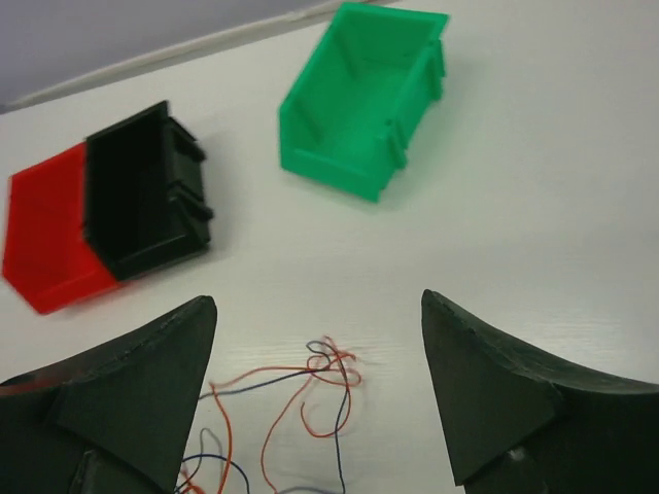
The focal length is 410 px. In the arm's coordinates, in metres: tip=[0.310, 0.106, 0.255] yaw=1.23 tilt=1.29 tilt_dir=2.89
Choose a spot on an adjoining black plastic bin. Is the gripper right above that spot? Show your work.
Adjoining black plastic bin: at (147, 213)
Going straight down, the gripper lands at: (413, 371)
Error right in the picture ≈ -0.313 m
Error up in the picture ≈ 0.206 m
Picture right, in the arm's axes = (cos(yaw), sin(yaw)) = (cos(1.23), sin(1.23)) = (0.334, 0.942)
Picture up, in the arm's axes = (-sin(yaw), cos(yaw)) = (-0.942, 0.334)
Move = error right × picture right + error up × picture up = -0.313 × (0.334, 0.942) + 0.206 × (-0.942, 0.334) = (-0.299, -0.226) m
Goal = tip + move = (0.310, 0.106) + (-0.299, -0.226) = (0.011, -0.120) m
Distance to move = √((-0.299)² + (-0.226)²) = 0.375 m
Lined up (within 0.02 m)? 0.375 ≥ 0.02, so no
